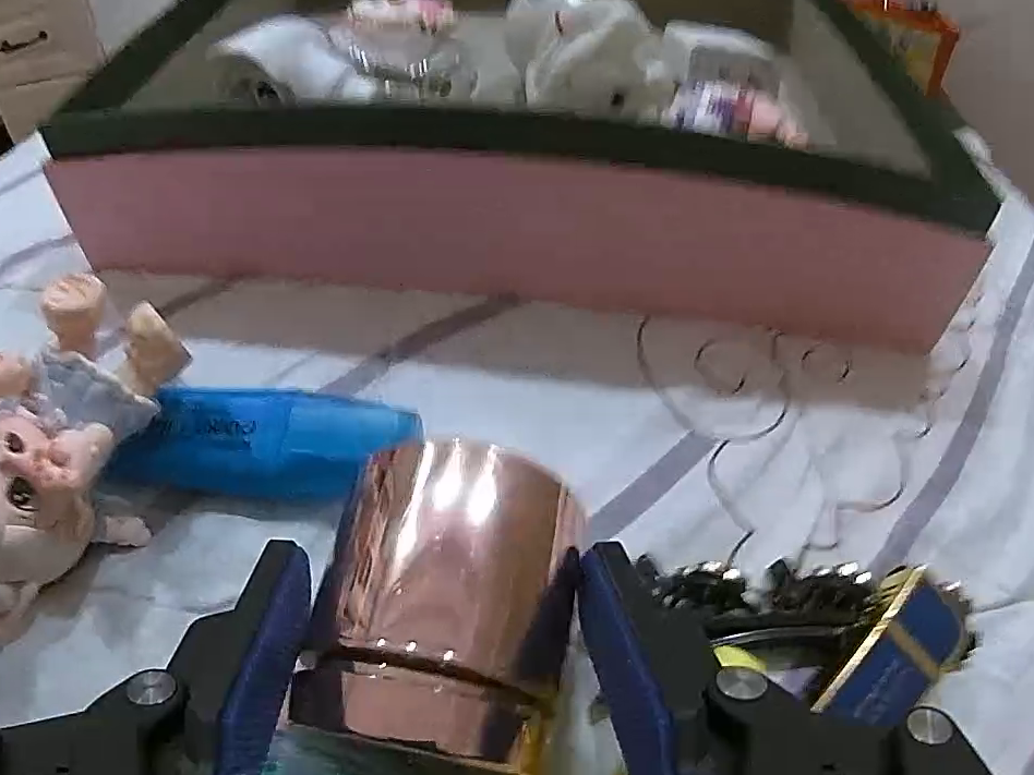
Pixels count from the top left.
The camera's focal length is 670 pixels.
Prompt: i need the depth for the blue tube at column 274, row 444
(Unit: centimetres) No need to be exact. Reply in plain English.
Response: From the lens, the blue tube at column 274, row 444 is about 14 centimetres away.

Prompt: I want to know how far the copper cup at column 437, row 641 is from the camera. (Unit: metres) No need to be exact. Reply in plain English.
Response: The copper cup at column 437, row 641 lies at roughly 0.09 metres from the camera.

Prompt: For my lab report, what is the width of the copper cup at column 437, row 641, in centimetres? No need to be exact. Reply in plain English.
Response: From the image, the width of the copper cup at column 437, row 641 is estimated at 4 centimetres.

